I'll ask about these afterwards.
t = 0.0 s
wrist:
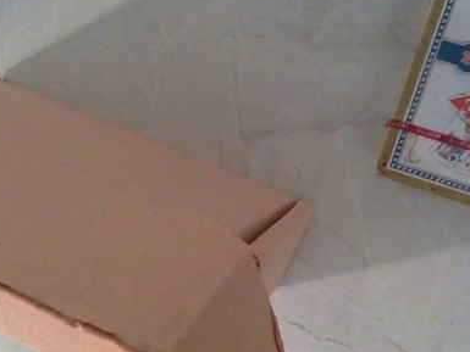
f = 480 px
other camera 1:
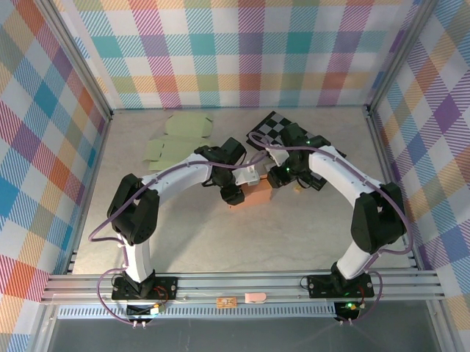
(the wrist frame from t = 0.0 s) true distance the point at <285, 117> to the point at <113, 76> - 7.6cm.
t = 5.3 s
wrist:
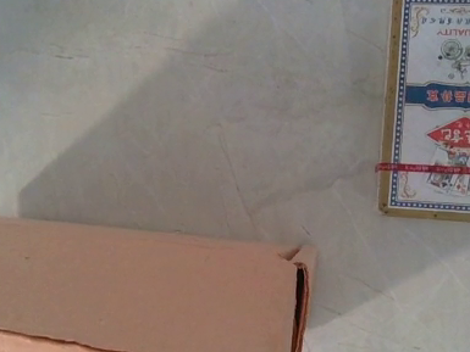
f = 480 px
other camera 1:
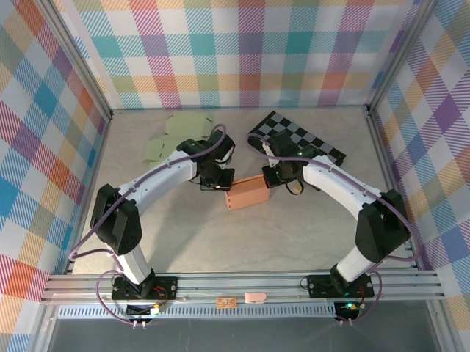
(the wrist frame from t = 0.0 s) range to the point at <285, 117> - 19.6cm.
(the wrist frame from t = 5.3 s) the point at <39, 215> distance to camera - 23.2cm.
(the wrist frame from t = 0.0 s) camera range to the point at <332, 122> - 19.1cm.
